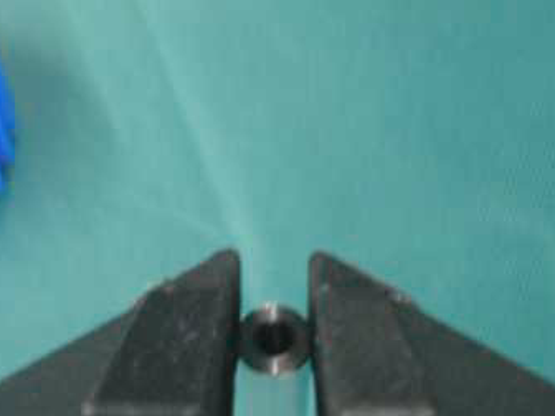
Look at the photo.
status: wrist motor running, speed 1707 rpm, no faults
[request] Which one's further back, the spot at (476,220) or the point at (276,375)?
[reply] Looks like the spot at (476,220).
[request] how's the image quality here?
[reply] The image is soft and low-res, with fine detail blurred.
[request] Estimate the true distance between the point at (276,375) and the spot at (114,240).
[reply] It's about 15.2 cm.
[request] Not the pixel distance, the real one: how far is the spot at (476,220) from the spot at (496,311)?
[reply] Somewhere around 2.7 cm.
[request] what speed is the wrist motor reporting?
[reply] It's reporting 1707 rpm.
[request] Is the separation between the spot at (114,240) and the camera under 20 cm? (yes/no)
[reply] No.
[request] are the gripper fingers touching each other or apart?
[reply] Apart, with a gap between
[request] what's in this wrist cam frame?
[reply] Two dark gripper fingers with a round dark-centred metallic-looking part between them, over a teal surface, with part of a blue object at the left edge.
